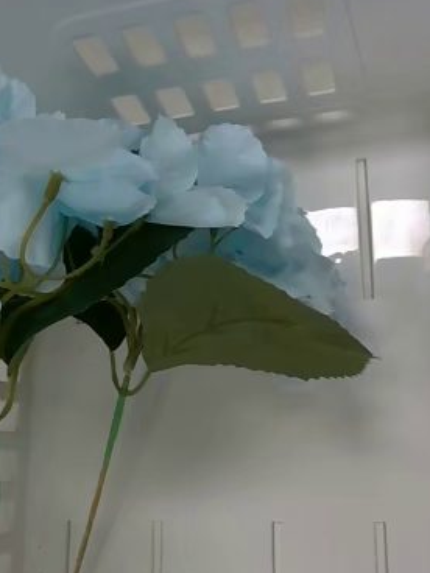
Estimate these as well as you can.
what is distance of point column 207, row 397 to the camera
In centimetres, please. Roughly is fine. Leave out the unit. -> 30
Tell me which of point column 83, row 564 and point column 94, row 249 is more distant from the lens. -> point column 83, row 564
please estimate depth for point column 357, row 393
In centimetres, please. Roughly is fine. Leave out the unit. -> 28
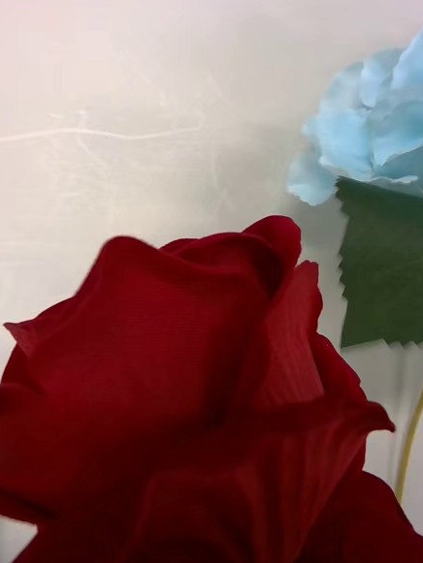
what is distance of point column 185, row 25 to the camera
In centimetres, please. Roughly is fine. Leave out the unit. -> 19
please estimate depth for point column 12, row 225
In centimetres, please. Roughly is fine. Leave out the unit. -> 18
